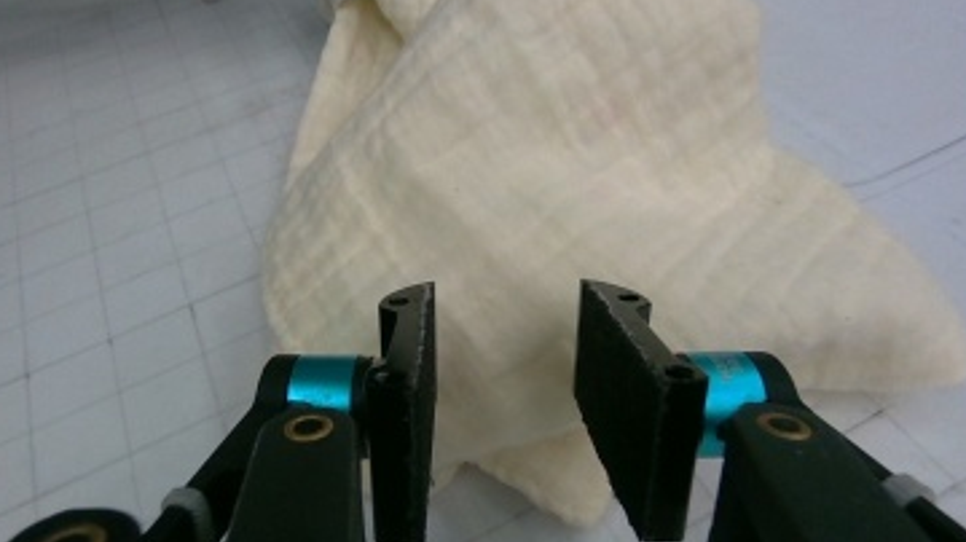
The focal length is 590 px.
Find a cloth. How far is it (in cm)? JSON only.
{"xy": [631, 162], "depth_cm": 17.0}
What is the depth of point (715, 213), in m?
0.166
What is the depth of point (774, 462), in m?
0.060
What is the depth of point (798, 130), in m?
0.191
